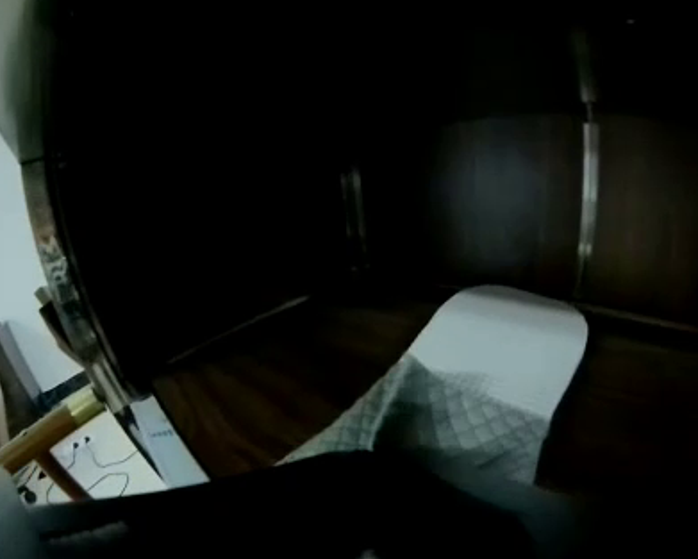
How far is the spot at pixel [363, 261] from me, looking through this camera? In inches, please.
21.0 inches from the camera.
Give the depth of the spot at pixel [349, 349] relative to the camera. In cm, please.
Its depth is about 26.7 centimetres.
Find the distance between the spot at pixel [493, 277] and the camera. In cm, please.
Maybe 37.6 centimetres.
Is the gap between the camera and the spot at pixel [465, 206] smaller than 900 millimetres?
Yes.
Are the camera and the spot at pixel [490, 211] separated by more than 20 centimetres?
Yes.
